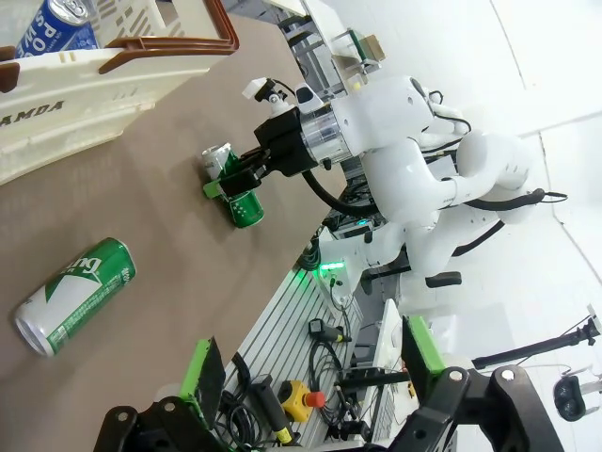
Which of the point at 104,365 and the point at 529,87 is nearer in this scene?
the point at 104,365

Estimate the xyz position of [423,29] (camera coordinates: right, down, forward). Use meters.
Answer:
(1.439, -2.379, 3.362)

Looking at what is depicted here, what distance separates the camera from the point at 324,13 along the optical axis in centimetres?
257.1

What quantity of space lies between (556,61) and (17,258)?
460.0 cm

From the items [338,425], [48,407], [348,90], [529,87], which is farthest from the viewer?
[529,87]

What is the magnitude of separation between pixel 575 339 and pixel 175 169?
0.797 metres

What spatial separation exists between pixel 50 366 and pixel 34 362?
0.018 m

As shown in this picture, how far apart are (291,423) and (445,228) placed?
64.8 cm

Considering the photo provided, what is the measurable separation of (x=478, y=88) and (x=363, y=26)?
1.581 m

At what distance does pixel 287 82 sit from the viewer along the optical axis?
0.922 m

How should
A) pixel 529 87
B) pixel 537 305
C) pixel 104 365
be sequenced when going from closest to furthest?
pixel 104 365, pixel 537 305, pixel 529 87

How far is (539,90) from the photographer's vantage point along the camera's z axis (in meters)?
3.108

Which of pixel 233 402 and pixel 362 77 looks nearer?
pixel 233 402

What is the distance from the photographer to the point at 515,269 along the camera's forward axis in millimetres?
3369

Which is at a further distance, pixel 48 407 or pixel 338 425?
pixel 338 425

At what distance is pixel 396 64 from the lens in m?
3.720

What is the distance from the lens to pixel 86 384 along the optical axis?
0.272 metres

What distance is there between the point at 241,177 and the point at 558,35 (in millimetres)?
4336

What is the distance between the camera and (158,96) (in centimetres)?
31.7

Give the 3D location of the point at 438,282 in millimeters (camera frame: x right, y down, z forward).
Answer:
(1385, 520, 3237)

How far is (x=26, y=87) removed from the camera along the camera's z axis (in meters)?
0.127

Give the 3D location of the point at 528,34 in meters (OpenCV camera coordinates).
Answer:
(2.607, -2.267, 2.829)

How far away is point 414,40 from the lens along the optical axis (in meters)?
3.475
